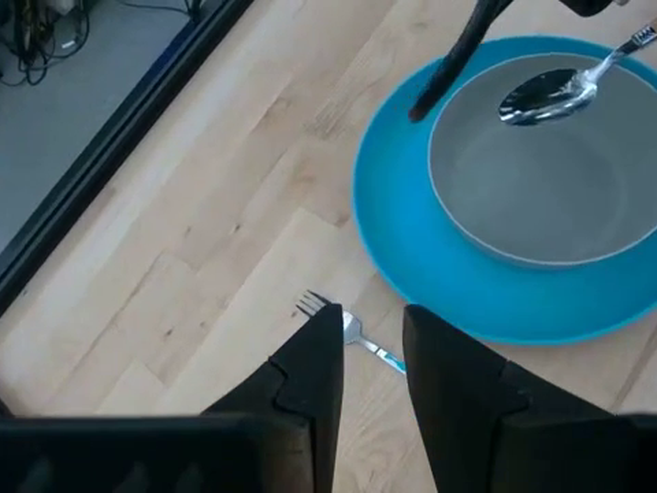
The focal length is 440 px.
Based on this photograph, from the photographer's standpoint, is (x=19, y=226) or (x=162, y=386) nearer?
(x=162, y=386)

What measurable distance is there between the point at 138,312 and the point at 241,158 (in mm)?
174

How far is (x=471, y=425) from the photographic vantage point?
66mm

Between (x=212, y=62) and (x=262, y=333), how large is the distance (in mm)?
308

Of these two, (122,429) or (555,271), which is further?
(555,271)

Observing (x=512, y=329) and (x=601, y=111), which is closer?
(x=512, y=329)

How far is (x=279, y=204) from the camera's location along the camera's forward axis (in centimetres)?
40.5

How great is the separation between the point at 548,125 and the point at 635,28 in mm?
125

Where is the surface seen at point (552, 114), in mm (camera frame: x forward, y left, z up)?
(275, -140, 83)

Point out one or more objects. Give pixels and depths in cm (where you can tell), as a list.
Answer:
- thin silver fork [352, 333]
- small grey bowl [556, 167]: 33.7 cm

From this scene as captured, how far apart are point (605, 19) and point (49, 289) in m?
0.58

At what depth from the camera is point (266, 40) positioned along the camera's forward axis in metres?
0.48

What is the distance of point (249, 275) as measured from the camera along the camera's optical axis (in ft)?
1.28

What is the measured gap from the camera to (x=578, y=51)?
342 mm

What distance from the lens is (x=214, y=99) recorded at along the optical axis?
0.47m

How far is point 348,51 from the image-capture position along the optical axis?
1.455ft

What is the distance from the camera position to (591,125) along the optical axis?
328 mm

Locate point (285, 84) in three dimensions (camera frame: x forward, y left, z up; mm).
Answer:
(451, 44, 164)
